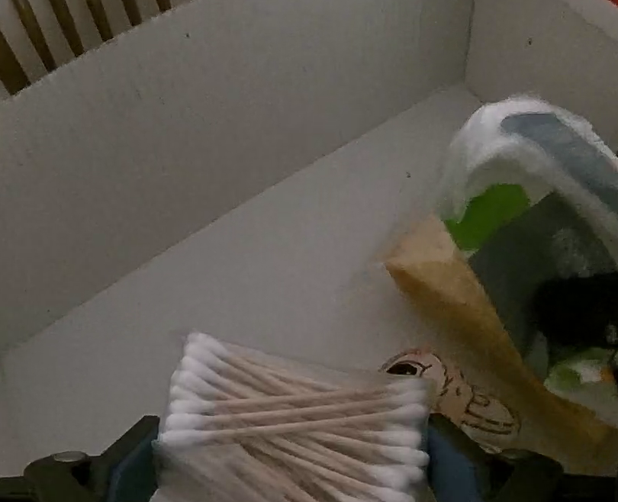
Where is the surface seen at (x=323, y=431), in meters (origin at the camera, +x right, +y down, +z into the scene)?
(0.004, 0.044, 0.135)

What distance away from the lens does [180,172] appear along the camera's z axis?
0.705ft

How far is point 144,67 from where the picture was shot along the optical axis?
17.4 centimetres

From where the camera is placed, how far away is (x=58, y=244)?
19.9 cm

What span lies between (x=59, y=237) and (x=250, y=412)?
0.108m

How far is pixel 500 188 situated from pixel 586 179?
0.82 inches

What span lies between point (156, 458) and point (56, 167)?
10.5 centimetres

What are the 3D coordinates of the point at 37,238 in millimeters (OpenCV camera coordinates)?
(-98, -6, 190)

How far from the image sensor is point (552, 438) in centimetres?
18.6

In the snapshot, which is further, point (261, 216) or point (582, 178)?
point (261, 216)

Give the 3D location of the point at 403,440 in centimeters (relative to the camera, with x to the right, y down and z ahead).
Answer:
(2.3, 4.6, 13.2)

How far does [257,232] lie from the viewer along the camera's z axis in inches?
9.68

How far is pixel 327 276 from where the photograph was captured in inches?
9.14

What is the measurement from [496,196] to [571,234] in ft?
0.066

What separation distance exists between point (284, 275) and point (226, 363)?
9.0 centimetres

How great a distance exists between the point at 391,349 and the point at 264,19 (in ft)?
0.425

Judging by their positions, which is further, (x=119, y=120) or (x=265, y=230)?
(x=265, y=230)

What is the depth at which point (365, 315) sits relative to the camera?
0.221m

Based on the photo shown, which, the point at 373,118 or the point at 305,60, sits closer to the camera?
the point at 305,60

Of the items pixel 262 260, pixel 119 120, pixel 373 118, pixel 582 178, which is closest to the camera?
pixel 582 178

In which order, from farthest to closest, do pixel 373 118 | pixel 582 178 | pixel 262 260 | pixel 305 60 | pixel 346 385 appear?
pixel 373 118 → pixel 262 260 → pixel 305 60 → pixel 346 385 → pixel 582 178

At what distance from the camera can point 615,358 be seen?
0.094 metres

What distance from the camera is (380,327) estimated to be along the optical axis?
0.715ft
